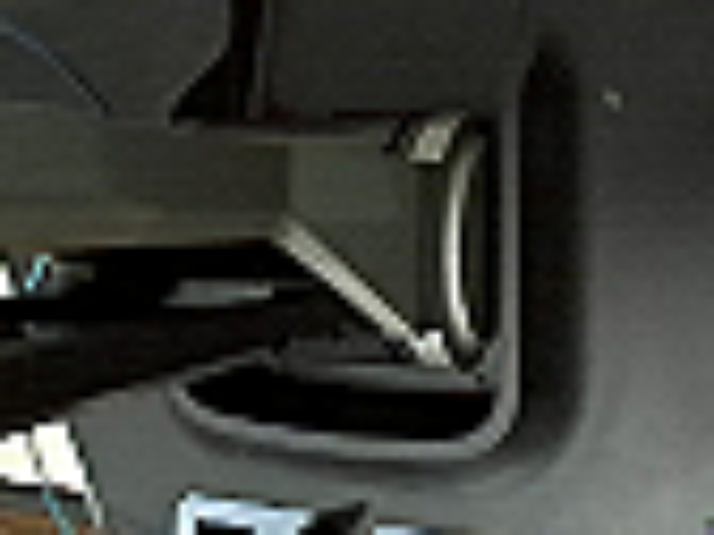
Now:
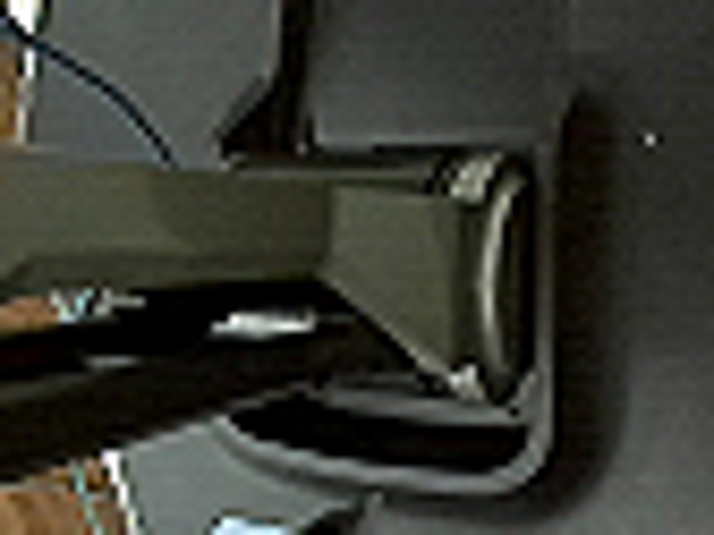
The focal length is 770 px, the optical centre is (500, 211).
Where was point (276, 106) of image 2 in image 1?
[230, 72]
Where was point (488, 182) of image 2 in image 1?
[447, 147]
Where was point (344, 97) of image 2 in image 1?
[301, 63]
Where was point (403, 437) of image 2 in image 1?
[369, 407]
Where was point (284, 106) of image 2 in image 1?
[239, 72]
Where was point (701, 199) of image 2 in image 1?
[666, 160]
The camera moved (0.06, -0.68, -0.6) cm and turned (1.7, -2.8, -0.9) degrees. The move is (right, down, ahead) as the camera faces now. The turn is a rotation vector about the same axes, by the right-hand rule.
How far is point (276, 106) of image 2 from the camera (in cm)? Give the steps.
Same point in image 1: (230, 72)
Lens distortion: small
Without the rotation = (230, 72) rotated by (-1.7, 2.8, 0.9) degrees = (275, 94)
Parallax in y = 94 - 106 = -12 px
Pixels from centre = 94 - 211 = -117 px
Depth = (focal length * move down - pixels from centre * move ahead) / parallax = (770 * (-0.68) - (-117) * (-0.6)) / (-12) = (-523.6 - 70.2) / (-12) = -593.8 / (-12) = 49.5 cm
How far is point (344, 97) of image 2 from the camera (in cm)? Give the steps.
Same point in image 1: (301, 63)
Lens distortion: small
Without the rotation = (301, 63) rotated by (-1.7, 2.8, 0.9) degrees = (344, 85)
Parallax in y = 85 - 97 = -12 px
Pixels from centre = 85 - 211 = -126 px
Depth = (focal length * move down - pixels from centre * move ahead) / parallax = (770 * (-0.68) - (-126) * (-0.6)) / (-12) = (-523.6 - 75.6) / (-12) = -599.2 / (-12) = 49.9 cm
